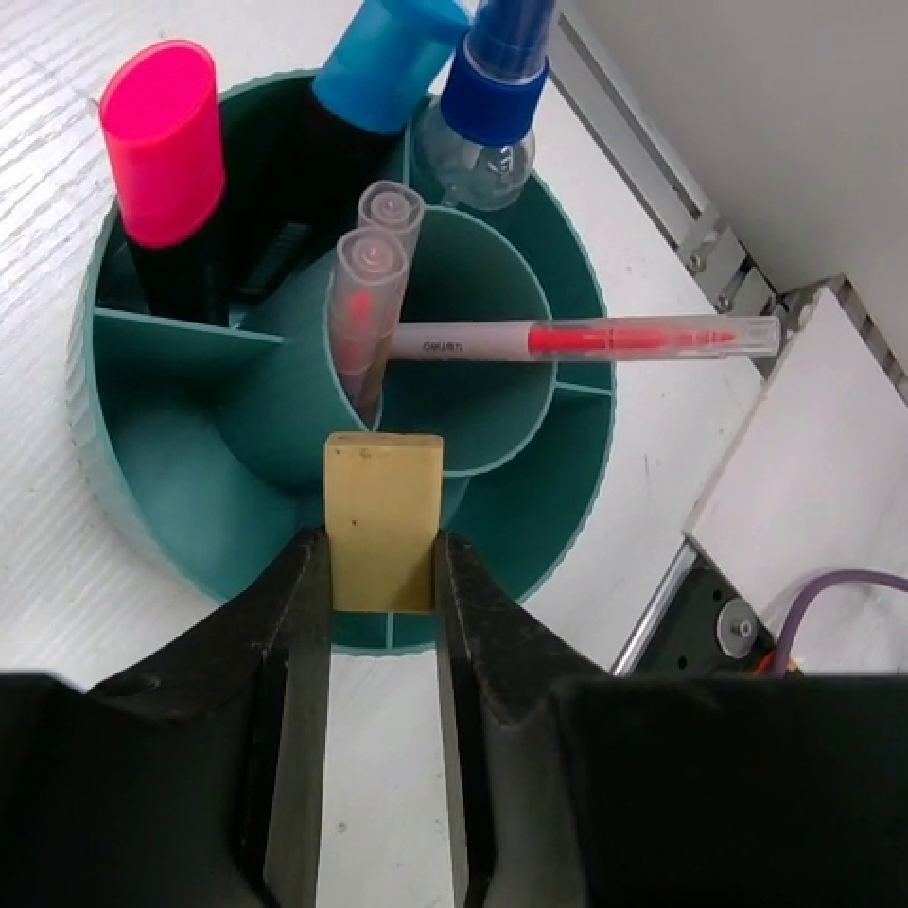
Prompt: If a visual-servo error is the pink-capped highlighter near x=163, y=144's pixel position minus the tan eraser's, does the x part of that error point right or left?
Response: left

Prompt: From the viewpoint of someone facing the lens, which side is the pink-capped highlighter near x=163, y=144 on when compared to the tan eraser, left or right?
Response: right

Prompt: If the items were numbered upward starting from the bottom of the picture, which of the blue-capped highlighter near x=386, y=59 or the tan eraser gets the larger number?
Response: the blue-capped highlighter

